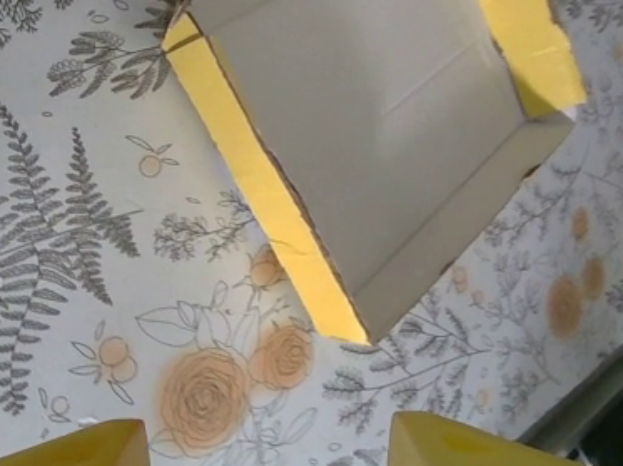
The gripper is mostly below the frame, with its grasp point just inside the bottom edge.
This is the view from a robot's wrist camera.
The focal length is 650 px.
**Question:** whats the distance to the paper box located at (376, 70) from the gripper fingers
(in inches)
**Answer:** about 9.5 in

